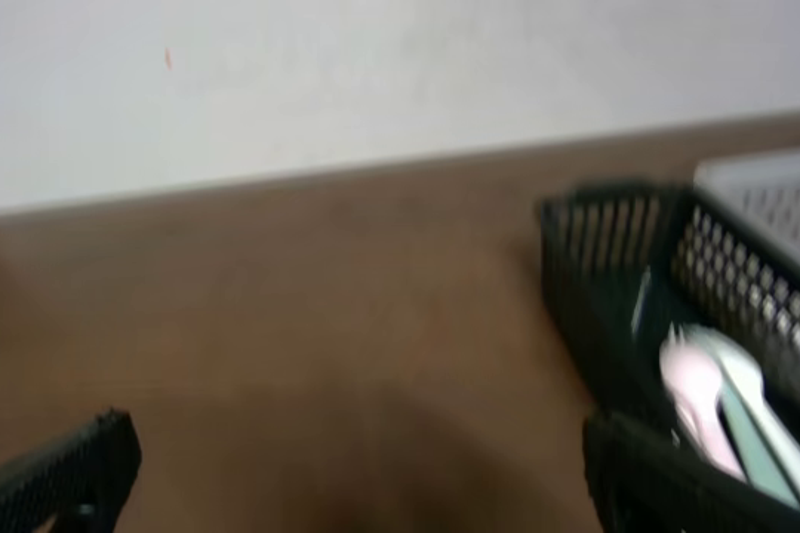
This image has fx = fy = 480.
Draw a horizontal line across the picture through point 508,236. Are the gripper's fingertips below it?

yes

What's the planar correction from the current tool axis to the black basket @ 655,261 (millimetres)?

249 millimetres right, 97 millimetres down

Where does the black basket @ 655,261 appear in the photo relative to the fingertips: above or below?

above

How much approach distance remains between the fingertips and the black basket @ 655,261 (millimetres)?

~288 millimetres

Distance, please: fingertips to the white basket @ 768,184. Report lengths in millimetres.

~449 millimetres

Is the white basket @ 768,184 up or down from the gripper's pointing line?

down

